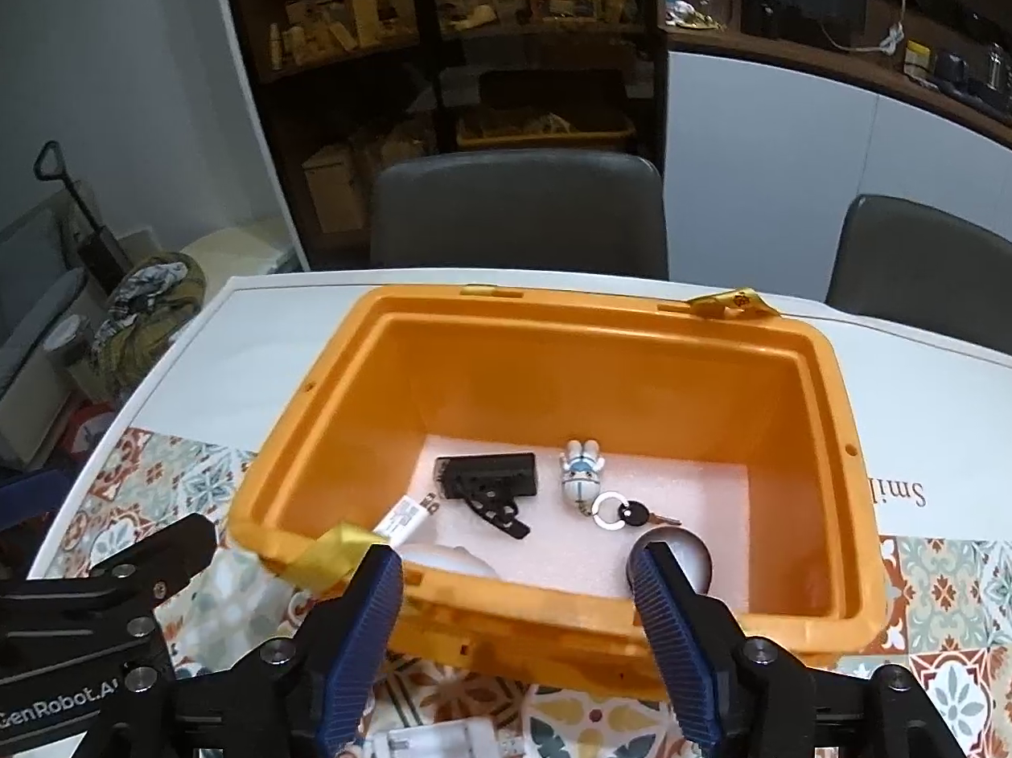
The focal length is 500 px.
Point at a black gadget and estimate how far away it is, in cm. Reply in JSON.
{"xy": [487, 483], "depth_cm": 33.8}
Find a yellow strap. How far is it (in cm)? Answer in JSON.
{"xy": [334, 555], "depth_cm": 18.5}
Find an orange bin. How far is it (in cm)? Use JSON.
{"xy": [845, 439], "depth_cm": 20.5}
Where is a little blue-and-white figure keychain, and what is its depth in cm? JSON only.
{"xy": [581, 479], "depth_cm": 33.2}
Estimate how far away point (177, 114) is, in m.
1.082
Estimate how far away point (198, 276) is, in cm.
111.4
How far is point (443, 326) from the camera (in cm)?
31.0
